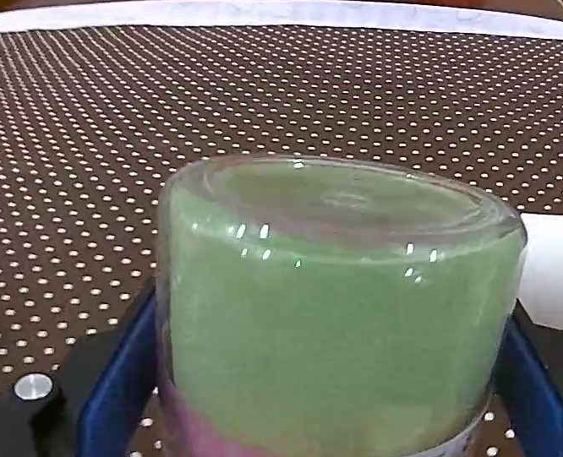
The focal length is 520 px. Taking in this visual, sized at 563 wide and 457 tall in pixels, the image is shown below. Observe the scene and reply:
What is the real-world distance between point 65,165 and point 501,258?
32.4 cm

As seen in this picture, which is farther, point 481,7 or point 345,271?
point 481,7

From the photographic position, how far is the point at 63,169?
338mm

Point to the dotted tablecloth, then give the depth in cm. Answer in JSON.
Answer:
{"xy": [237, 100], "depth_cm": 39.9}

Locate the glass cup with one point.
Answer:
(330,388)

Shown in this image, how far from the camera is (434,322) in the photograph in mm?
72

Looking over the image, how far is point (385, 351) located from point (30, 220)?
286 mm

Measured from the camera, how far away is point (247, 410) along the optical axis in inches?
3.03

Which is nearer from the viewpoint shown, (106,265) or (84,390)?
(84,390)

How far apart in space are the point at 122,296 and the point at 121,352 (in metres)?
0.17

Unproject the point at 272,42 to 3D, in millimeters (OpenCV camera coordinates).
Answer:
(-10, -177, 478)

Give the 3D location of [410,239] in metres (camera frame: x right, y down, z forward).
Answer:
(0.018, 0.002, 0.072)

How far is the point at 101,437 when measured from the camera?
78mm

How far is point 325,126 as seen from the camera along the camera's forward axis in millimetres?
361

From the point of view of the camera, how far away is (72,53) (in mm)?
497

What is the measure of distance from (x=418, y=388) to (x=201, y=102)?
0.36 meters

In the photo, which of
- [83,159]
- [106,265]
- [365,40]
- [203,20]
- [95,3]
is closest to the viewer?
[106,265]

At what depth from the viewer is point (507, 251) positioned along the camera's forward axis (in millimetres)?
78

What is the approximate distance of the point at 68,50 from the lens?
506 mm
